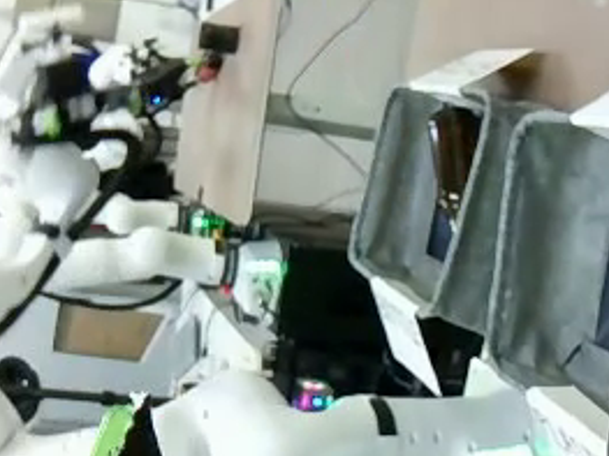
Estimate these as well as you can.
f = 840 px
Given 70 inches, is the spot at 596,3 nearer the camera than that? Yes
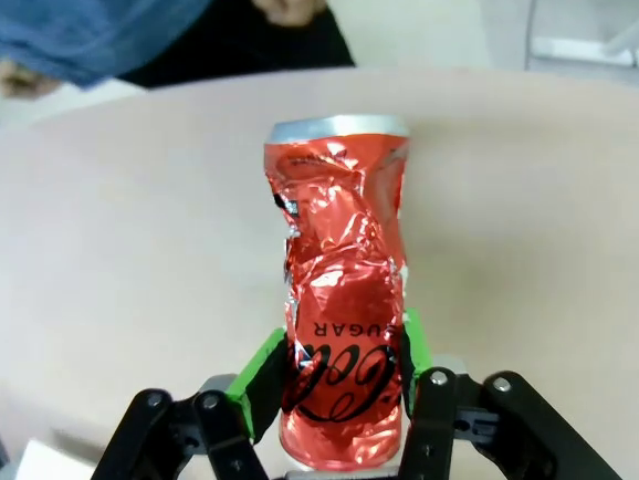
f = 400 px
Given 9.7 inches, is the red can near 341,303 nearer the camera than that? Yes
